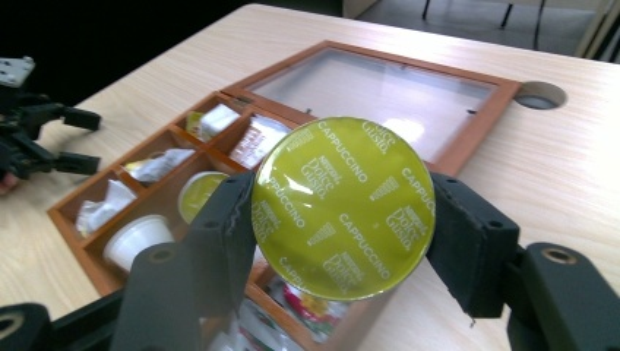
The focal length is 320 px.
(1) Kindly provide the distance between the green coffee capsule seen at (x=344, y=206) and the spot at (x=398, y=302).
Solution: 16.9 cm
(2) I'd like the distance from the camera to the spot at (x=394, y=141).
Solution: 8.7 cm
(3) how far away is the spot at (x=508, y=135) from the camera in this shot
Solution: 30.3 cm
